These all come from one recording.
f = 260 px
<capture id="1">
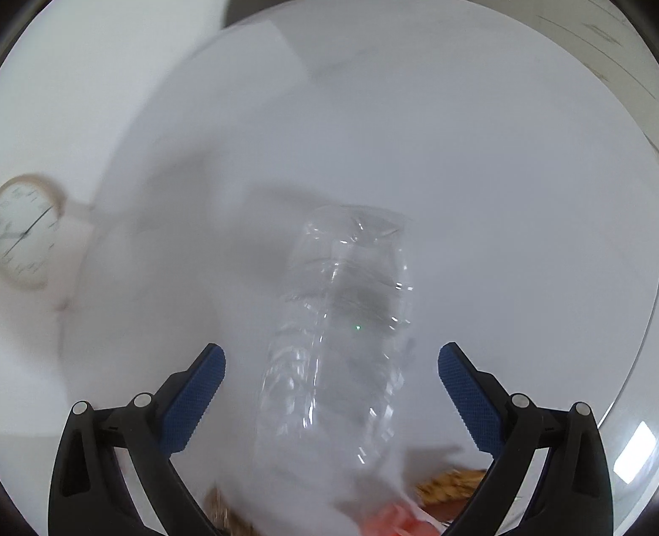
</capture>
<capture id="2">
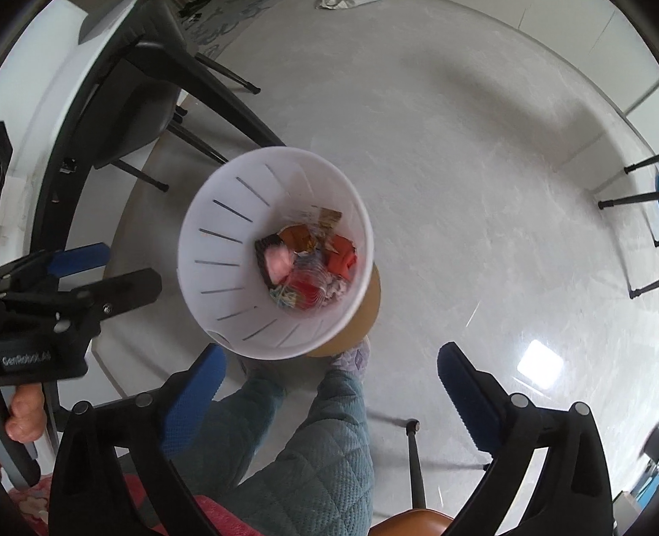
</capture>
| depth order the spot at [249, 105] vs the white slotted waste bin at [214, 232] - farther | The spot at [249, 105] |
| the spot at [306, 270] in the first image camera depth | 0.16 m |
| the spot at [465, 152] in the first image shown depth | 0.13 m |
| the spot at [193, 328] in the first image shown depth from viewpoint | 0.19 m |
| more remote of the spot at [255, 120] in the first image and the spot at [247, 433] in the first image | The spot at [255, 120] in the first image |
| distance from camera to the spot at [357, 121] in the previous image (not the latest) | 0.17 m |
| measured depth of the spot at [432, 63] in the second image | 0.76 m |
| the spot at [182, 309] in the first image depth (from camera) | 0.19 m |
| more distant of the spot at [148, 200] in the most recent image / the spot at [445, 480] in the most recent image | The spot at [148, 200] in the most recent image |
